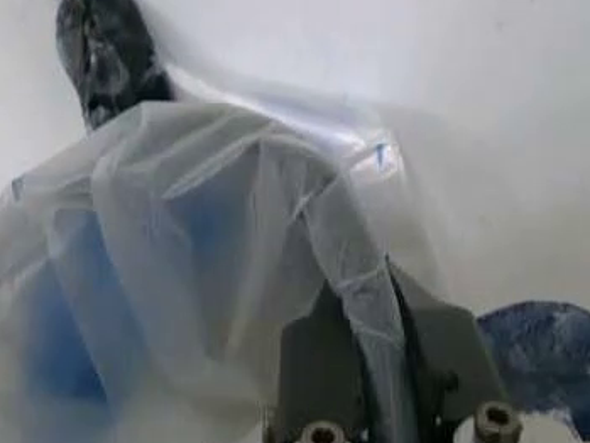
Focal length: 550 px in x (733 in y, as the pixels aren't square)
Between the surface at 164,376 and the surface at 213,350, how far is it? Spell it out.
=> Two centimetres.
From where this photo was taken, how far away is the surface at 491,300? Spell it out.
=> Thirty-nine centimetres.
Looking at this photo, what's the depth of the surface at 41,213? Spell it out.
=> Sixteen centimetres.
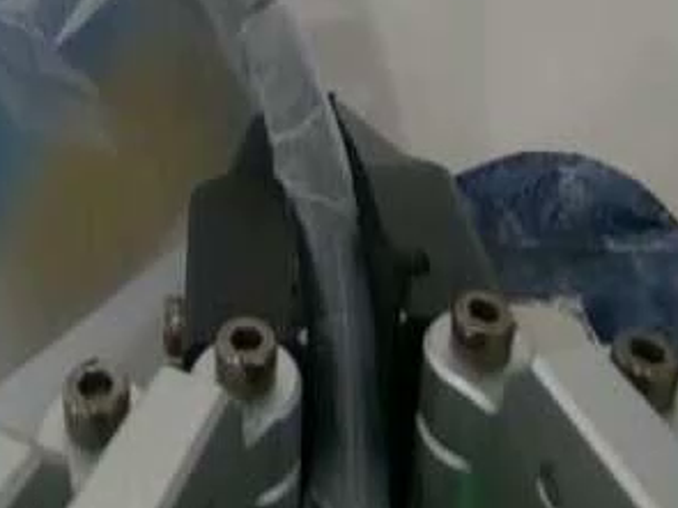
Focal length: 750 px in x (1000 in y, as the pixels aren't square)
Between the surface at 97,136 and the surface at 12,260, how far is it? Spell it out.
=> Three centimetres.
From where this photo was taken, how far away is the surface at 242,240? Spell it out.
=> Nine centimetres.
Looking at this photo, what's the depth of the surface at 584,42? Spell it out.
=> Forty centimetres.
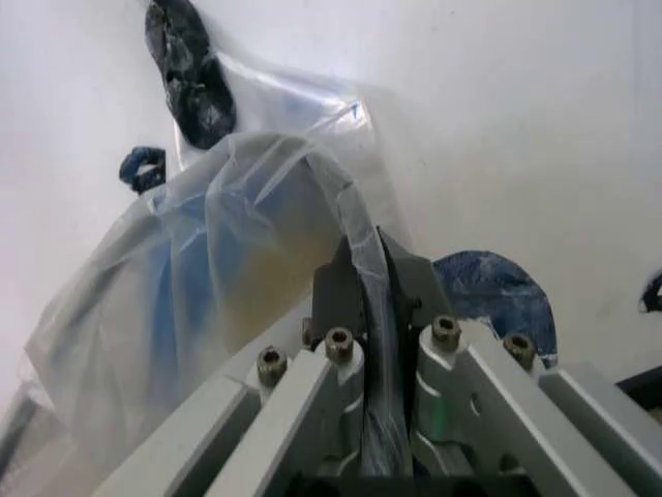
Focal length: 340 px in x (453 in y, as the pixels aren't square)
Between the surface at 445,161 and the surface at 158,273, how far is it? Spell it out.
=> Thirty centimetres.
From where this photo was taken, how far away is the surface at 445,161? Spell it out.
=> Thirty-six centimetres.
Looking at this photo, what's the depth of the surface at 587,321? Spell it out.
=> Forty-three centimetres.
